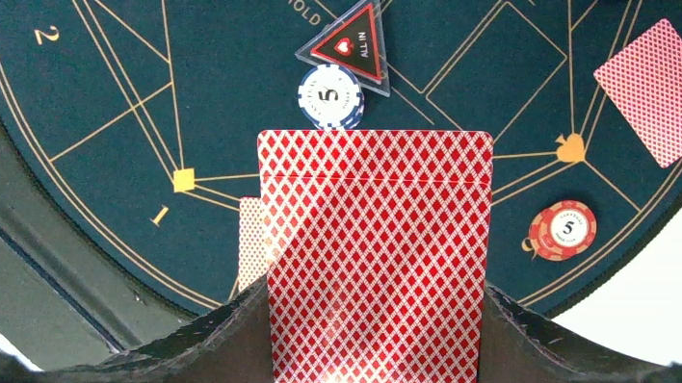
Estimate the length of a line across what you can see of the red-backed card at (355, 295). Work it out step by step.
Real size ≈ 6.2 cm
Edges: (270, 295), (483, 295)
Size in pixels = 483 − 270 = 213 px
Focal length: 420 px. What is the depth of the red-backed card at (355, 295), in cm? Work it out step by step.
Depth = focal length × real size ÷ size in pixels = 420 × 6.2 ÷ 213 = 12.2 cm
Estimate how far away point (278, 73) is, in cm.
29.9
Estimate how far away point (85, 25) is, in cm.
29.6
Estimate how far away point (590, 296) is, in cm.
31.8
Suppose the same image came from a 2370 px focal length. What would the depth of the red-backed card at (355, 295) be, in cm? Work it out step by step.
Depth = focal length × real size ÷ size in pixels = 2370 × 6.2 ÷ 213 = 69.0 cm
